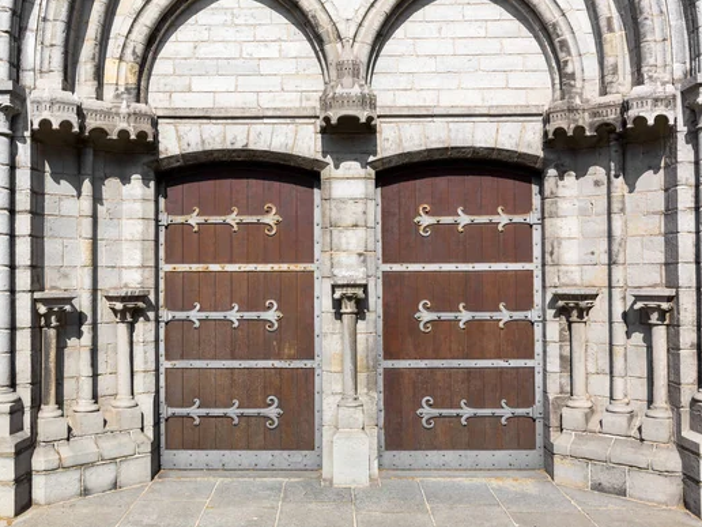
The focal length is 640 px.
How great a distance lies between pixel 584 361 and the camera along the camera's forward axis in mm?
5186

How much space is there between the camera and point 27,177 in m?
4.90

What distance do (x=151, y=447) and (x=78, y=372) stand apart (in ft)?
2.80

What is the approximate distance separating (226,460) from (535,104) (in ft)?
13.2

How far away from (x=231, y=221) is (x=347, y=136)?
1.23m

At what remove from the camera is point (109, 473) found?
16.7ft

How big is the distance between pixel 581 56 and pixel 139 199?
3854 millimetres

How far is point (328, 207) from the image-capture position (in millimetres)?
5340

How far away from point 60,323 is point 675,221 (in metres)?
4.79

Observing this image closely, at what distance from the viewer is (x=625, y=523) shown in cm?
439

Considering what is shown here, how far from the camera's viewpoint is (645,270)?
500 centimetres

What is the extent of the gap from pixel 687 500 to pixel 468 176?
302cm

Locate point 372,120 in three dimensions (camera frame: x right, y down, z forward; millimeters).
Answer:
(170, -1148, 5120)

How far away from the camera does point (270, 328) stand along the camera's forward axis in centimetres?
551

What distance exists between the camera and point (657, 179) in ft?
16.3

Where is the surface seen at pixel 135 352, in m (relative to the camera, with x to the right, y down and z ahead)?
(-1.82, 0.74, 5.39)

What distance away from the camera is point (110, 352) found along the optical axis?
5335 mm

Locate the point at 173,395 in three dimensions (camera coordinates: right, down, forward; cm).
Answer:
(-154, 114, 555)
